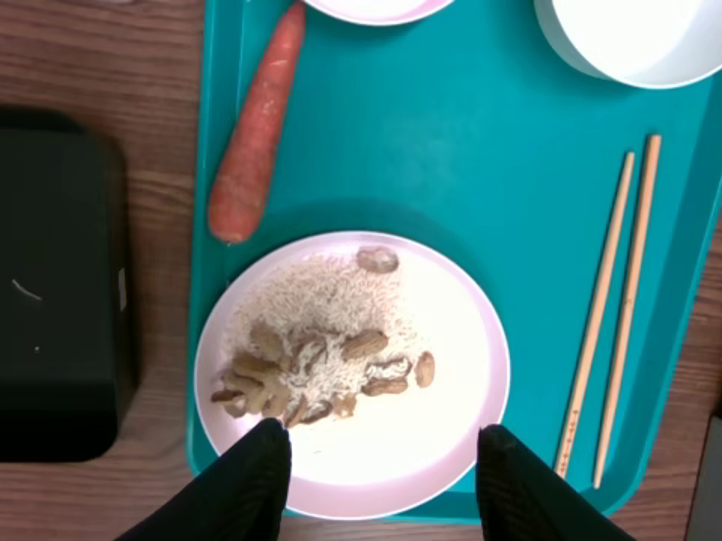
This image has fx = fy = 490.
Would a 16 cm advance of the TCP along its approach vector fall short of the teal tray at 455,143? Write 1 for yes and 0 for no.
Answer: 1
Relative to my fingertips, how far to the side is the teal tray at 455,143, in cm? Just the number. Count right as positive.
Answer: 4.0
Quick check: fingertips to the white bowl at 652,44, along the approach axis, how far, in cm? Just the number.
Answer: 22.4
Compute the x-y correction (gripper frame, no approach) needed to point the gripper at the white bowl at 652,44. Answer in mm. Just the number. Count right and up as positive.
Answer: 147, 67
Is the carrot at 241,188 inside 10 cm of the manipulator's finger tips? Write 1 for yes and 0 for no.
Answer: 0
